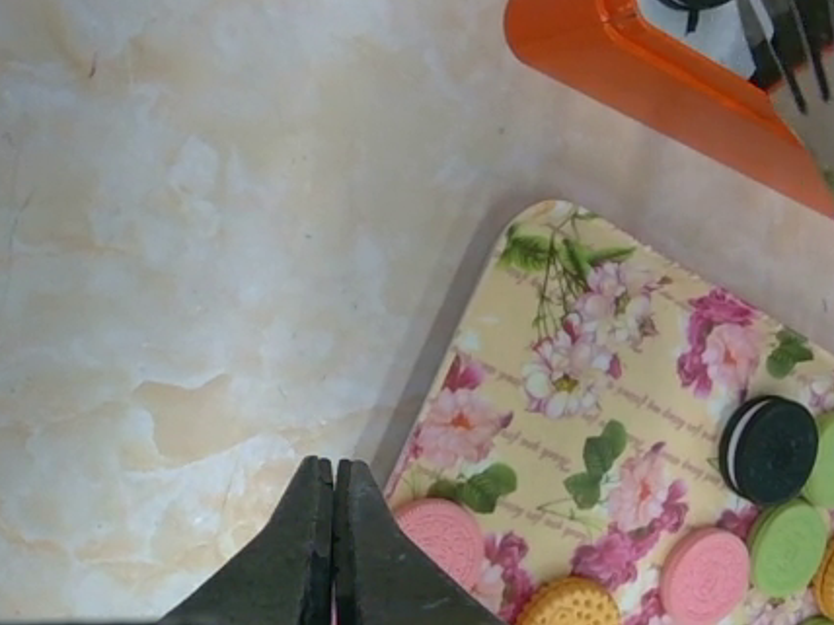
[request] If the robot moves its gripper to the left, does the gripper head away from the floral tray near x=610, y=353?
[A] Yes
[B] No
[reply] [A]
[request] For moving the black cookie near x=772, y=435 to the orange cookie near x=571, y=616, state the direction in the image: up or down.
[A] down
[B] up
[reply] [A]
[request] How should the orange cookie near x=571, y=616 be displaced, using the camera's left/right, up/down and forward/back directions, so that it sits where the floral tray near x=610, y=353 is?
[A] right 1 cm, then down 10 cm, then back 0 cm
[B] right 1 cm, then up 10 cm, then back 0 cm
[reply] [B]
